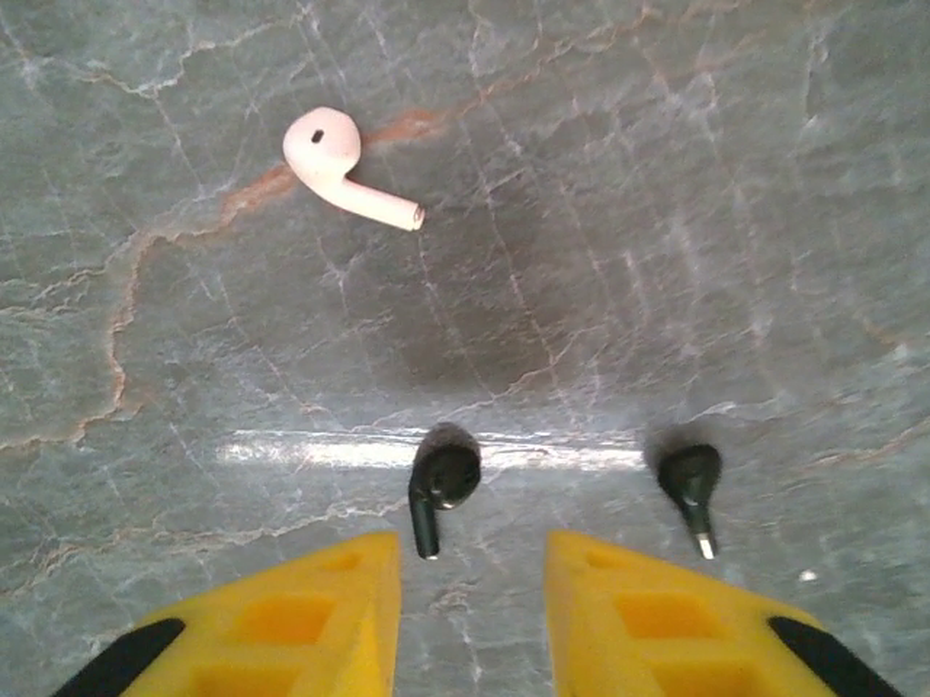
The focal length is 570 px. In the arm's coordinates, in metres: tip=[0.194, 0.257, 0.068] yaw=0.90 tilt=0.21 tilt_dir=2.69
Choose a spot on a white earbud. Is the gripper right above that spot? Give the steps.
White earbud: at (339, 173)
Where the gripper would land: (482, 434)
Gap right in the image ~ -0.031 m
Gap up in the image ~ 0.063 m
Image right, in the arm's axes = (cos(yaw), sin(yaw)) = (cos(0.90), sin(0.90)) = (0.622, 0.783)
Image up, in the arm's axes = (-sin(yaw), cos(yaw)) = (-0.783, 0.622)
Move = gap right * image right + gap up * image up = -0.031 * (0.622, 0.783) + 0.063 * (-0.783, 0.622) = (-0.069, 0.015) m
Target = tip + move = (0.194, 0.257) + (-0.069, 0.015) = (0.125, 0.272) m
Length of the move = sqrt((-0.069)**2 + 0.015**2) = 0.071 m
Lined up (within 0.02 m)? 0.071 >= 0.02, so no
